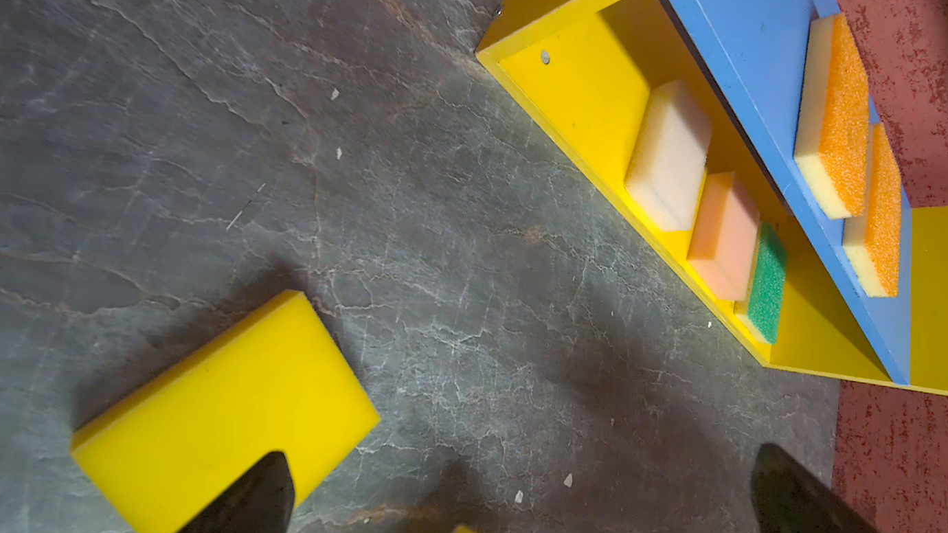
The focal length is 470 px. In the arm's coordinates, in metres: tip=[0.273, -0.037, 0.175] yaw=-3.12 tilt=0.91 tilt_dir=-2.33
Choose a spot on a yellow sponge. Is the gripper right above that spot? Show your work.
Yellow sponge: at (264, 390)
Where the gripper would land: (291, 372)
Error right in the picture ≈ -0.010 m
Error up in the picture ≈ -0.006 m
Picture right, in the arm's axes = (cos(yaw), sin(yaw)) = (cos(-3.12), sin(-3.12)) = (-1.000, -0.022)
Picture up, in the arm's axes = (-sin(yaw), cos(yaw)) = (0.022, -1.000)
Move = error right * picture right + error up * picture up = -0.010 * (-1.000, -0.022) + (-0.006) * (0.022, -1.000) = (0.010, 0.006) m
Goal = tip + move = (0.273, -0.037) + (0.010, 0.006) = (0.283, -0.031) m
Distance to move = sqrt(0.010^2 + 0.006^2) = 0.012 m
Lined up (within 0.02 m)? 0.012 < 0.02, so yes
